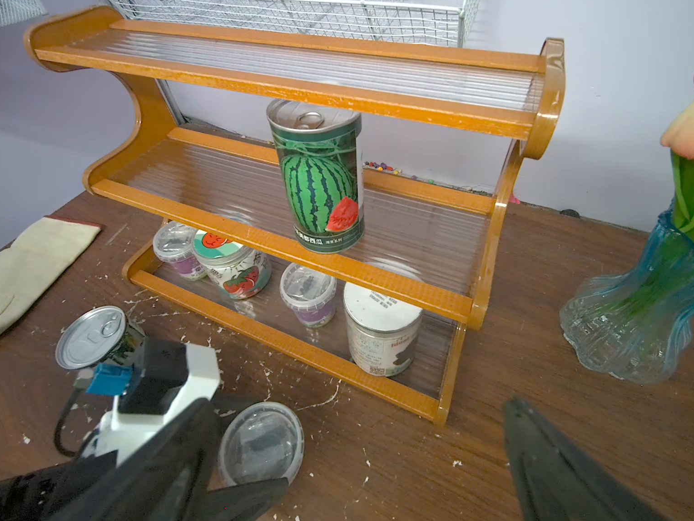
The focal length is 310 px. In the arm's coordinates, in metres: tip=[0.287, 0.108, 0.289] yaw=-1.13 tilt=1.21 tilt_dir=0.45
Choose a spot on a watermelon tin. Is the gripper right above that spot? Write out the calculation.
Watermelon tin: pixel (315, 132)
Going straight down, the gripper lands at: (369, 508)
Gap right in the image ~ -0.030 m
Gap up in the image ~ 0.172 m
Image right, in the arm's axes = (cos(yaw), sin(yaw)) = (cos(-1.13), sin(-1.13)) = (0.427, -0.904)
Image up, in the arm's axes = (-sin(yaw), cos(yaw)) = (0.904, 0.427)
Move = gap right * image right + gap up * image up = -0.030 * (0.427, -0.904) + 0.172 * (0.904, 0.427) = (0.143, 0.101) m
Target = tip + move = (0.287, 0.108) + (0.143, 0.101) = (0.430, 0.209) m
Length of the move = sqrt(0.143**2 + 0.101**2) = 0.175 m
Lined up (within 0.02 m)? 0.175 >= 0.02, so no
